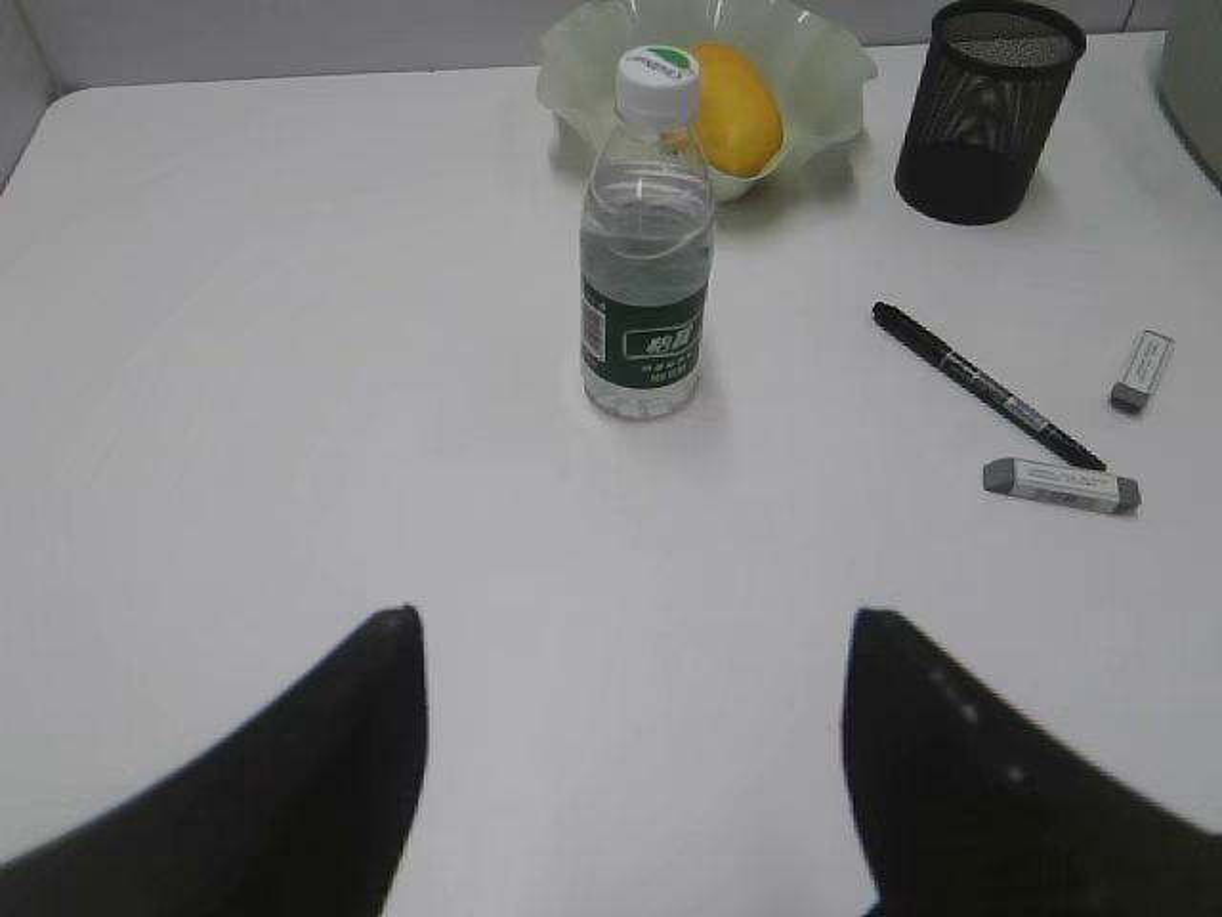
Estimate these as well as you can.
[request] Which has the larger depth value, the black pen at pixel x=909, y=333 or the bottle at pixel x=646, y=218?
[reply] black pen
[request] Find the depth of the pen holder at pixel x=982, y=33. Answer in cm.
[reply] 54.5
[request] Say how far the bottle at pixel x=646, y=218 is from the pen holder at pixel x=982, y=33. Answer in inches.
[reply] 11.7
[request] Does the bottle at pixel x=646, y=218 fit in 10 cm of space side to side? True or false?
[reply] True.
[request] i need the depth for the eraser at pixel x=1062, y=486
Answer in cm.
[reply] 42.8
